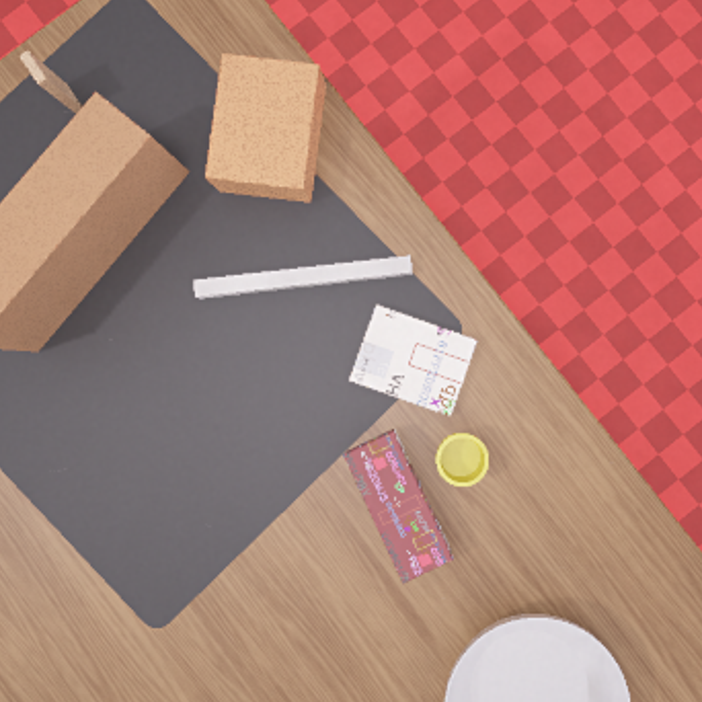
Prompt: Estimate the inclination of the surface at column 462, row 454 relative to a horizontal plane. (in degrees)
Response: 1°

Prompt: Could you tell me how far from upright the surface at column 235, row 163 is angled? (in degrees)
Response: 90°

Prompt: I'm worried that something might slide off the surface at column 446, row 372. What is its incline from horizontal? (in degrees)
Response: 0°

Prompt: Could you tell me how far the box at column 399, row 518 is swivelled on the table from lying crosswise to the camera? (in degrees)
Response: 65°

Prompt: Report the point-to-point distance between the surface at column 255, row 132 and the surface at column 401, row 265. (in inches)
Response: 5.5 in

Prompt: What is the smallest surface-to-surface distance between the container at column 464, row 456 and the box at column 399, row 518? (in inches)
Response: 0.7 in

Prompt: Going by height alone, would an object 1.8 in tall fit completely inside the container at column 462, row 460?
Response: no

